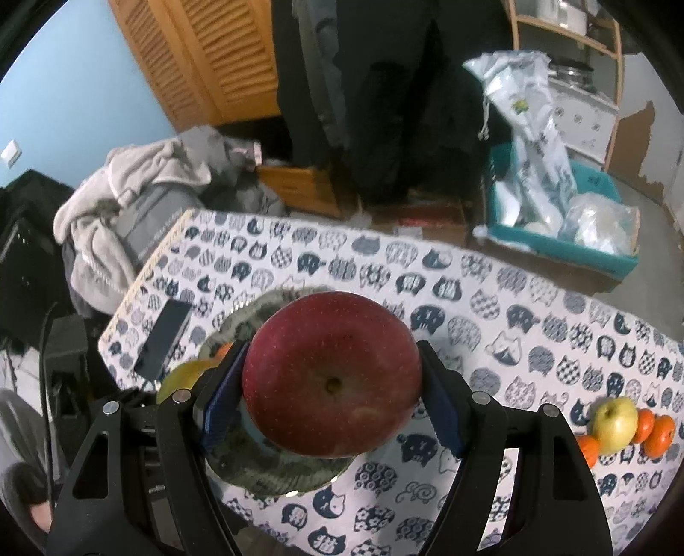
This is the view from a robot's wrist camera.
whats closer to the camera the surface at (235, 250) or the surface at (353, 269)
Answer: surface at (353, 269)
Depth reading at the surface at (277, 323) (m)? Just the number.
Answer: 0.090
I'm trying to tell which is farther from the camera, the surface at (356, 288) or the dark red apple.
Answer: surface at (356, 288)
